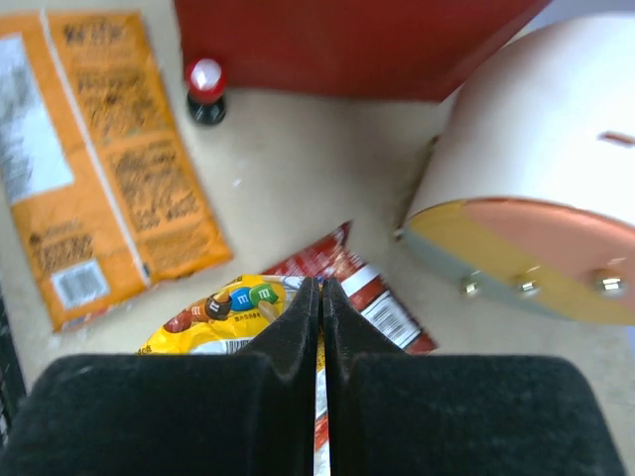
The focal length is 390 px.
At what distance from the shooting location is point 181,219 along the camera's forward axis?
1.221 feet

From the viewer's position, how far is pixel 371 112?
0.472 m

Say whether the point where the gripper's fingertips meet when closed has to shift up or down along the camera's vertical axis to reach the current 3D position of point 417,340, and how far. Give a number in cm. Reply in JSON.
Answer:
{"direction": "down", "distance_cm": 8.0}

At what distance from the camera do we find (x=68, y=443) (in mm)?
30

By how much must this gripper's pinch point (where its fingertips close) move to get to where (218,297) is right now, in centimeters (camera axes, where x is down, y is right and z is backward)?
(0.7, -4.3, -1.4)

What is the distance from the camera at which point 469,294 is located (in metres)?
0.414

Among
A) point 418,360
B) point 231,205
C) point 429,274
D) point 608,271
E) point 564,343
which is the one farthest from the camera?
point 564,343

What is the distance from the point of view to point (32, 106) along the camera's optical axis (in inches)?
13.42

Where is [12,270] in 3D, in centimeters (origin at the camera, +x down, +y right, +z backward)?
(2.5, -28.6, -35.3)

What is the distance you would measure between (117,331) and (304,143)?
0.275m

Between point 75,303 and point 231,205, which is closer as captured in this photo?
point 75,303

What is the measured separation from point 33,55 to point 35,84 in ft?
0.102

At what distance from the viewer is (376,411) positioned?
0.032 meters

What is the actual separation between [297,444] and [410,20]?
32.3cm

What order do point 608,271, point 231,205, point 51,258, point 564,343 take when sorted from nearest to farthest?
point 608,271, point 51,258, point 231,205, point 564,343

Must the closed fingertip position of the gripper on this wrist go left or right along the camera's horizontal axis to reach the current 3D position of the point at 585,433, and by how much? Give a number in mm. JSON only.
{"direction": "right", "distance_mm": 22}

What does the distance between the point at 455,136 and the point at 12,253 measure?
0.418 m

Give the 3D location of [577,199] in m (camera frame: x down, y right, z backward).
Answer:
(-0.027, 0.158, -0.240)

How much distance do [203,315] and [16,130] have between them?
30.5cm

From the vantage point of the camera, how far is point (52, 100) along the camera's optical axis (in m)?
0.347

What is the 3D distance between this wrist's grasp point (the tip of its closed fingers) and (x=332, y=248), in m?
0.246

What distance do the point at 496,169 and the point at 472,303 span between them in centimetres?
25.2

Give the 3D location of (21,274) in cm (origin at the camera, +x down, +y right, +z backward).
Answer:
(2.9, -27.9, -35.4)

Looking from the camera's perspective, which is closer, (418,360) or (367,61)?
(418,360)

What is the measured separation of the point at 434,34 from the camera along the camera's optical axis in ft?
1.059

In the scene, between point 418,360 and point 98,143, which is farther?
point 98,143

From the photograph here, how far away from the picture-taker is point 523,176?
261mm
